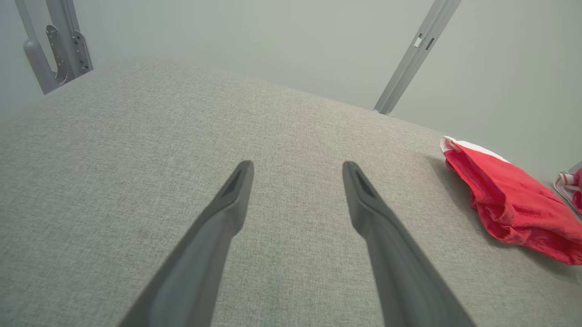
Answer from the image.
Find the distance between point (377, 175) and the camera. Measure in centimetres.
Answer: Looks like 27.7 centimetres.
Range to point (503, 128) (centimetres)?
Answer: I'd estimate 81.4 centimetres.
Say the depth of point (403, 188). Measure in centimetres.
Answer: 27.1 centimetres, roughly.
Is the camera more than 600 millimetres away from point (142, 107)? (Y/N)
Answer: N.
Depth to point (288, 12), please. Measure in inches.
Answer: Depth: 23.9 inches.
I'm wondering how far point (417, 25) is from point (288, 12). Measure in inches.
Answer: Around 14.4 inches.
